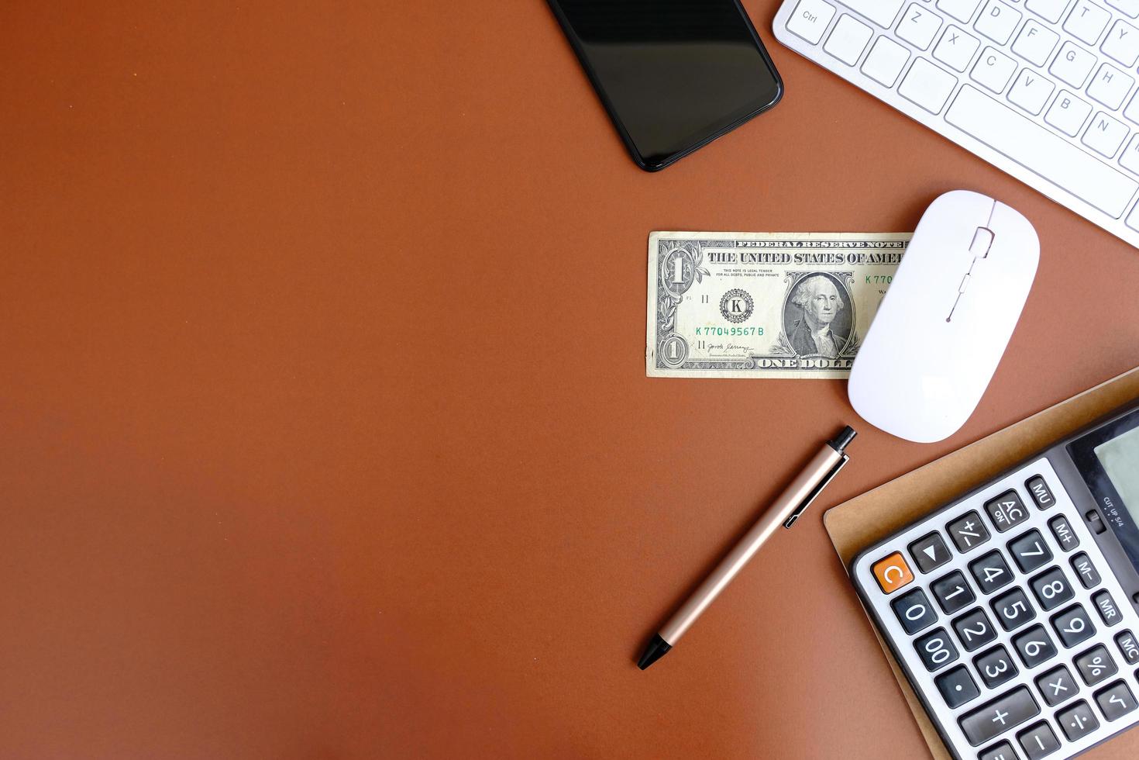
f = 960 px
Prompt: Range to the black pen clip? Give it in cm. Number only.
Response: 42.7

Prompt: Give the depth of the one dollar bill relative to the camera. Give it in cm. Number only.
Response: 43.7

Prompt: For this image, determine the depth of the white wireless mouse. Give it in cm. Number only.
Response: 41.3

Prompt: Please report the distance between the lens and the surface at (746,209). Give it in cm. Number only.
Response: 43.8

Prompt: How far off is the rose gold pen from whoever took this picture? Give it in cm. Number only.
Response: 42.5

